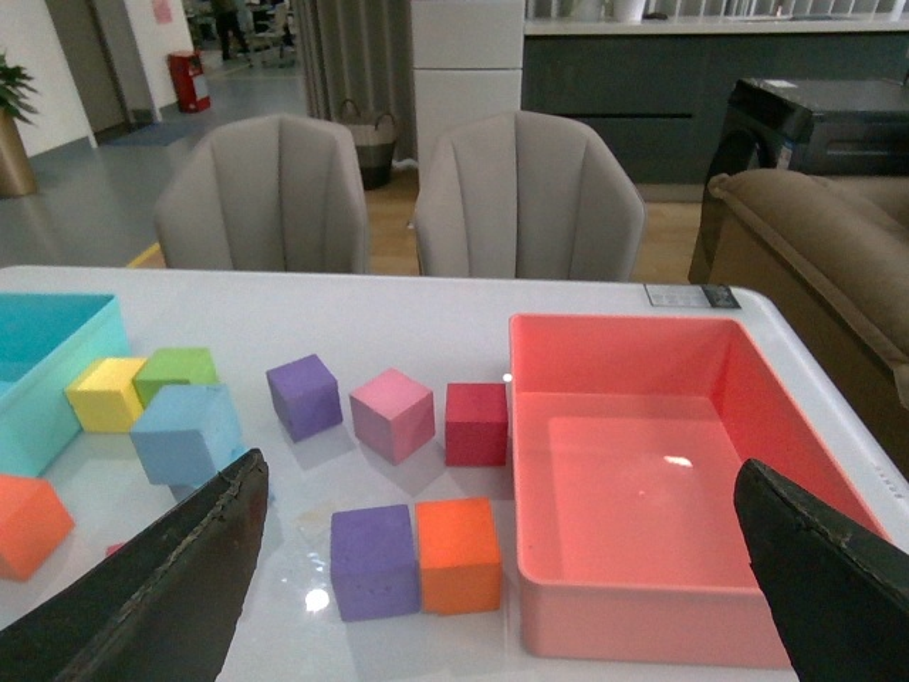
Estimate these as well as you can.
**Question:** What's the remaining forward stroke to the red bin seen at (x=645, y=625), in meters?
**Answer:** About 0.153 meters along the axis.

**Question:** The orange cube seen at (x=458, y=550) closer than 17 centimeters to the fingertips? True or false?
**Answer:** False.

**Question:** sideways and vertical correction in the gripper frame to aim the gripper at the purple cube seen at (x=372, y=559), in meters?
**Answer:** Move the gripper 0.068 meters to the left and 0.265 meters down.

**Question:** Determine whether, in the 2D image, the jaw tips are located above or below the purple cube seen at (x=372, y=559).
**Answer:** In the 2D image, the jaw tips are above the purple cube seen at (x=372, y=559).

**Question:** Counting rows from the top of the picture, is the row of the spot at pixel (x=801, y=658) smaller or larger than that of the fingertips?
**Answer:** The row number is larger for the spot at pixel (x=801, y=658).

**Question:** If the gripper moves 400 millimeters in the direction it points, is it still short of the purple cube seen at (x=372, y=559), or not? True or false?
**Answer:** False.

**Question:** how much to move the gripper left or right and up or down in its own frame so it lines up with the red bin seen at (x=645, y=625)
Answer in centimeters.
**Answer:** The in-plane displacement from the gripper axis to the red bin seen at (x=645, y=625) amounts to 11.7 centimeters to the right and 27.4 centimeters down.

